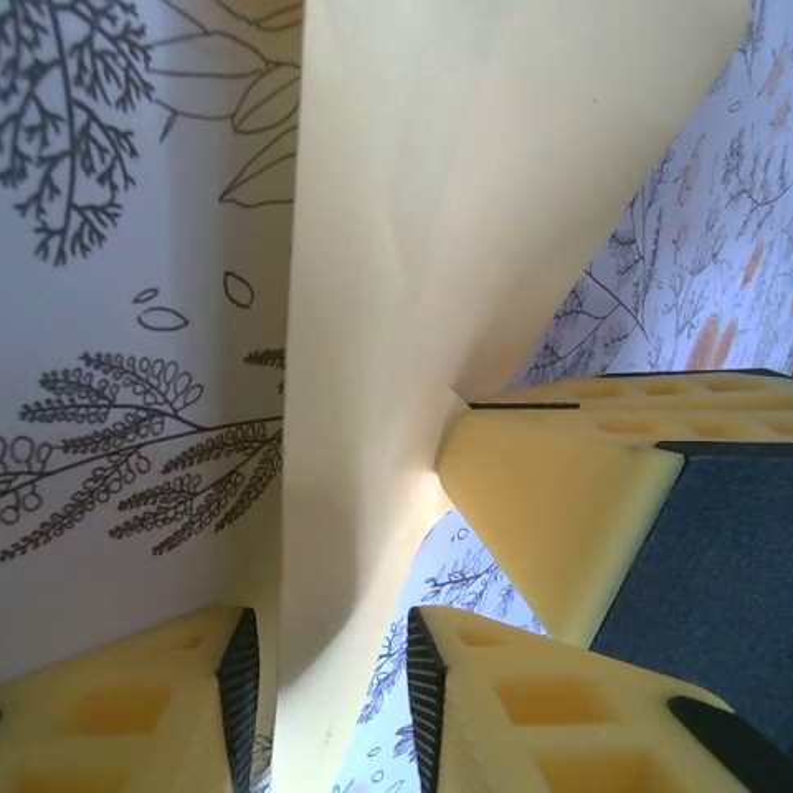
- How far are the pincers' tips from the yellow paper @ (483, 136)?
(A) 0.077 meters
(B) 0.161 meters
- A
